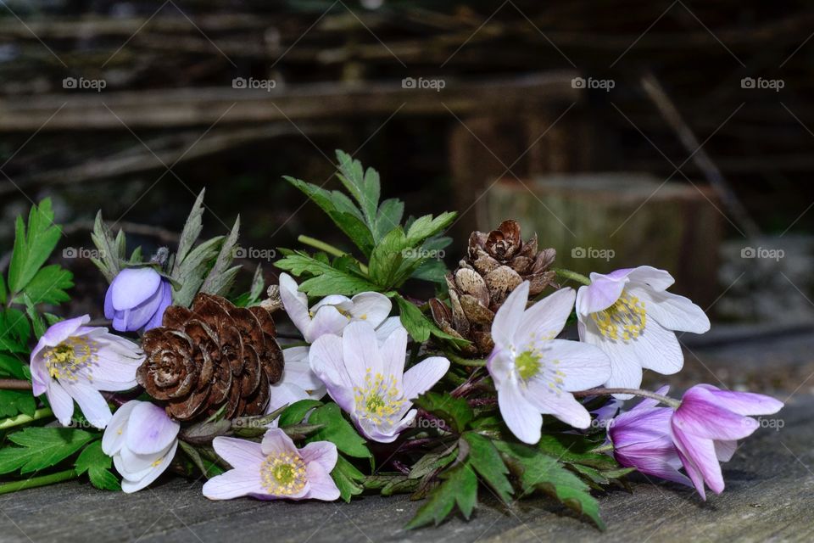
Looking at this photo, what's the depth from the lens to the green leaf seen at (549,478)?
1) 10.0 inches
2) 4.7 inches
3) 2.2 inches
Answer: 1
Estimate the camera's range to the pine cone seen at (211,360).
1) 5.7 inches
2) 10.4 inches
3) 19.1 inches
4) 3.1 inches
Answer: 2
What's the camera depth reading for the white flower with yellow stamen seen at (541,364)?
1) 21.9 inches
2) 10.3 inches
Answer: 2
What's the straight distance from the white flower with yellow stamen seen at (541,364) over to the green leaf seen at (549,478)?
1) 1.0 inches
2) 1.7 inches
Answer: 1
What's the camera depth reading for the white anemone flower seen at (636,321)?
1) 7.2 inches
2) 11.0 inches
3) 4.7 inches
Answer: 2
